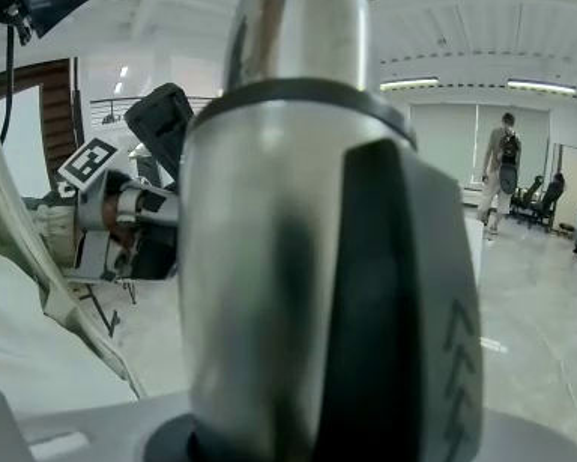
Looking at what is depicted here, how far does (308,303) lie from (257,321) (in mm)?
12

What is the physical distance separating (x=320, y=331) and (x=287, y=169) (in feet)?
0.123

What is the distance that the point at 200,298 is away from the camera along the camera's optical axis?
0.182ft

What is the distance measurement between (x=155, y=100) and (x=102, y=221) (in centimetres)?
13.1

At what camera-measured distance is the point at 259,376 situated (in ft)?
0.150

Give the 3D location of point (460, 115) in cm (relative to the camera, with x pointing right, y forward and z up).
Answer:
(398.7, 433.2, 290.5)

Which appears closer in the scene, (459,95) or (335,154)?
(335,154)

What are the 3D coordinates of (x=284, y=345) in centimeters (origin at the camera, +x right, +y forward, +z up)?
(-0.1, 4.7, -2.5)

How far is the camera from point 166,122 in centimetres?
17.6

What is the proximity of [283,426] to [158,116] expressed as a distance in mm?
217

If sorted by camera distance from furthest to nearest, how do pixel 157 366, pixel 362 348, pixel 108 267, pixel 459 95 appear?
pixel 459 95 → pixel 157 366 → pixel 108 267 → pixel 362 348

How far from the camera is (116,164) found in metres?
0.219

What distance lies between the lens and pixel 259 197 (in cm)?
5.2

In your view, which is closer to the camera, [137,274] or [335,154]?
[335,154]

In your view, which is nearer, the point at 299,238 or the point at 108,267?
the point at 299,238

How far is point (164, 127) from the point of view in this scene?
0.585ft

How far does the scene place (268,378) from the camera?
0.148ft

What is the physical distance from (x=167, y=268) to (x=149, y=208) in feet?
0.238

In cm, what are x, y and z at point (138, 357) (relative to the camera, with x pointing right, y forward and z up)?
(-96.6, 117.1, -76.1)

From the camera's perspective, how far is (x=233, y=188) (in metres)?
0.054

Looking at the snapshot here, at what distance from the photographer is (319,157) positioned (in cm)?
5.1

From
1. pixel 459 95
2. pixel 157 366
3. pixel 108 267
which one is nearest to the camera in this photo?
pixel 108 267

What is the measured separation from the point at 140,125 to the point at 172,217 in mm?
92
